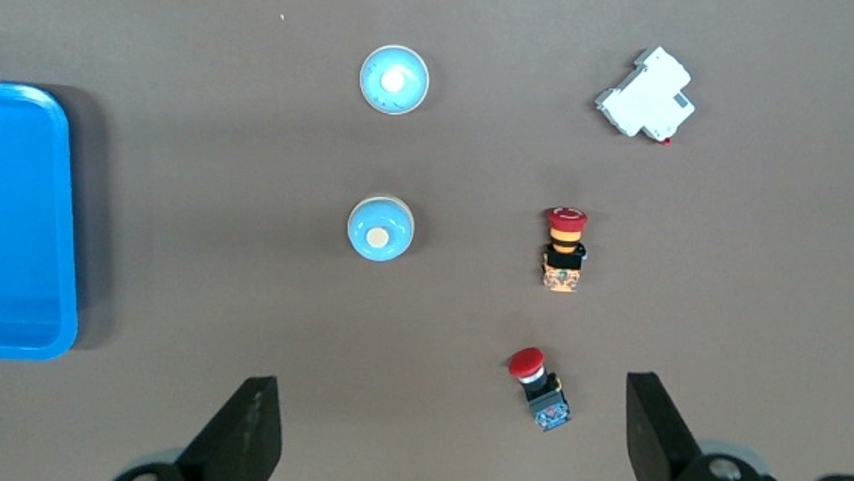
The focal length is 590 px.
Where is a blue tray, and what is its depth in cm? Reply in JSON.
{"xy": [38, 296], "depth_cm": 58.2}
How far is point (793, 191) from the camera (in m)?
0.594
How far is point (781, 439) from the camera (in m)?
0.641
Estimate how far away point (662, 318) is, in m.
0.612
